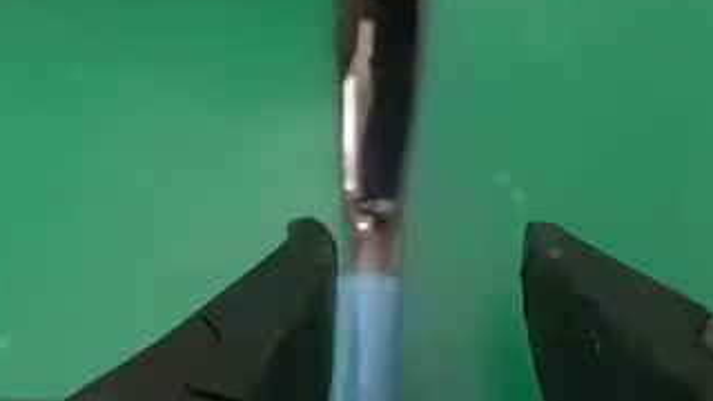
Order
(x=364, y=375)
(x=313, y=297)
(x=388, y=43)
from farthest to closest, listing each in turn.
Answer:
(x=388, y=43), (x=364, y=375), (x=313, y=297)

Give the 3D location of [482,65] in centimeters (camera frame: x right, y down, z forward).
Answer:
(2.5, -2.7, 14.3)

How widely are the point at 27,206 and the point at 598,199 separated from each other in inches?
4.10

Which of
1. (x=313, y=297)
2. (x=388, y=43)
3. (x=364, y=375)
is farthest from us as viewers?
(x=388, y=43)

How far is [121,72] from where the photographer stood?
5.71 inches

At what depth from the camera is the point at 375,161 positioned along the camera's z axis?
13.0cm

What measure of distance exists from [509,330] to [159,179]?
0.224 ft

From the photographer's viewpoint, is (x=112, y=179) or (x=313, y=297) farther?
(x=112, y=179)

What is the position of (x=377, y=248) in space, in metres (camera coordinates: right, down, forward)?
(0.004, 0.008, 0.125)

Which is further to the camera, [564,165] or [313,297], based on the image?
[564,165]

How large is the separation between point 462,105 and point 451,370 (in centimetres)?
5.0

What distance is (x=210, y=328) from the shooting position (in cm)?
7.2

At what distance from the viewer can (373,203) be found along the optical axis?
12.7 cm

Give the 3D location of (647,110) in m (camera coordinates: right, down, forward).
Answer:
(0.056, -0.018, 0.137)

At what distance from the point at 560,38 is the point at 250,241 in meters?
0.074

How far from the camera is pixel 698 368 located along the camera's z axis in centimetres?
6.4

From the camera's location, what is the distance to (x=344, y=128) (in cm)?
13.6

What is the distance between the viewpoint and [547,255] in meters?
0.098

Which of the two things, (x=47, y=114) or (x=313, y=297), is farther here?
(x=47, y=114)

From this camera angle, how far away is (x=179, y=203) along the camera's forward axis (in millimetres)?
133

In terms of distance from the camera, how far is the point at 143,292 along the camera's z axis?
0.416 feet

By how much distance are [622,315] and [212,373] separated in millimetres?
42

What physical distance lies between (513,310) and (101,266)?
0.072 m
